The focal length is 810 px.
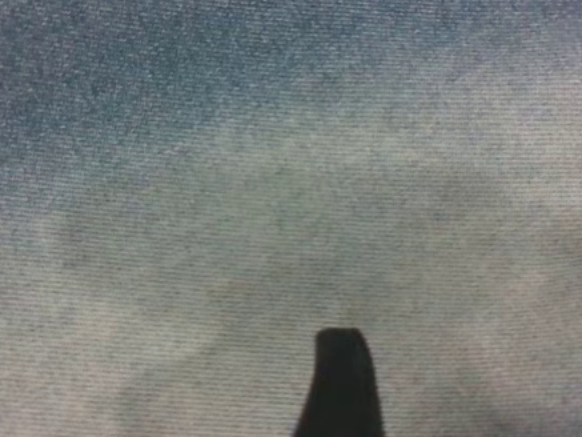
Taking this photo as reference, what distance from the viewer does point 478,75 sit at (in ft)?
0.58

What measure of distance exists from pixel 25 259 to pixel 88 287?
14mm

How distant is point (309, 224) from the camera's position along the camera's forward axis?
171 millimetres

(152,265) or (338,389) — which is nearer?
(338,389)

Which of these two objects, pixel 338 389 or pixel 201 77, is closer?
pixel 338 389

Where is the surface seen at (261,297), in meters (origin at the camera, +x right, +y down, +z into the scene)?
(-0.006, 0.016, 0.167)

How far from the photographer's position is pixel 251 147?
173 mm

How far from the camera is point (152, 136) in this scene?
0.17 meters

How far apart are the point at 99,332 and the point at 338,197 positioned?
5.6 centimetres

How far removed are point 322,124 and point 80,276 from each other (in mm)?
60

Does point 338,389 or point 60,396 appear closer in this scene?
point 338,389

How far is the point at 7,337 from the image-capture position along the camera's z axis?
16.0 centimetres

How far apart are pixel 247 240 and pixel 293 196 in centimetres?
1.4

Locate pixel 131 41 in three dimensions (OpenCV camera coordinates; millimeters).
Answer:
(-34, -38, 174)

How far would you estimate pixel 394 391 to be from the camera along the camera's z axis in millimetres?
165

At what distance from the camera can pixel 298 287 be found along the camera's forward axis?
0.17m

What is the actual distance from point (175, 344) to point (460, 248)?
6.2 centimetres

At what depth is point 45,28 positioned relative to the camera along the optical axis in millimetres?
173

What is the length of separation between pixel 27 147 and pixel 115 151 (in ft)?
0.06

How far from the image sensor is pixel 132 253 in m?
0.17

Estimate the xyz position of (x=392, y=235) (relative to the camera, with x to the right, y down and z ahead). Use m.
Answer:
(0.021, 0.003, 0.172)
